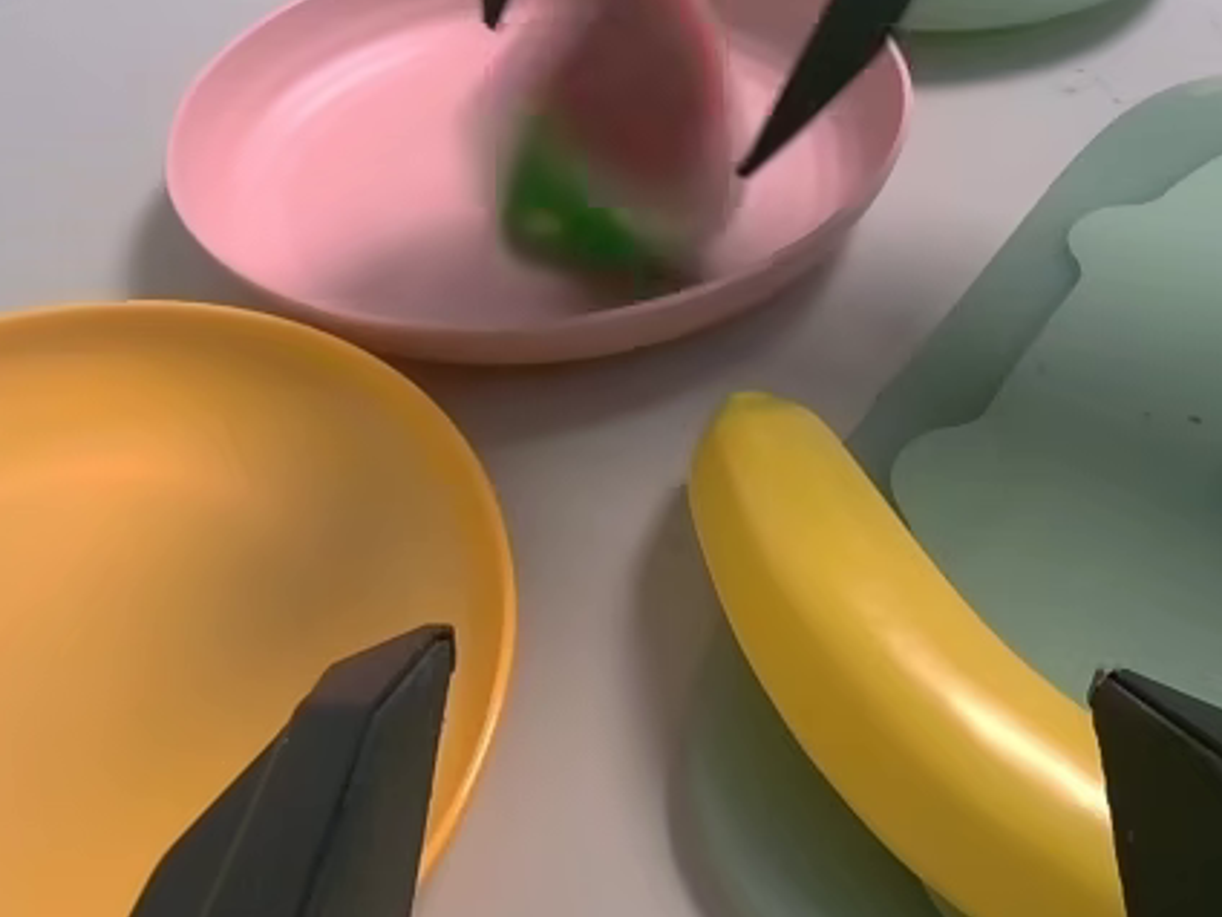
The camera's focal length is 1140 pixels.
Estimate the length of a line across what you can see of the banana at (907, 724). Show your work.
True size: about 3.7 cm
Opposite edges: (837, 789), (1001, 640)
Size in the image = sqrt((1001 - 837)^2 + (789 - 640)^2) = 222 px
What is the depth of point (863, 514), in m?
0.203
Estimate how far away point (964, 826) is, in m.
0.168
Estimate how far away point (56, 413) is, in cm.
27.1
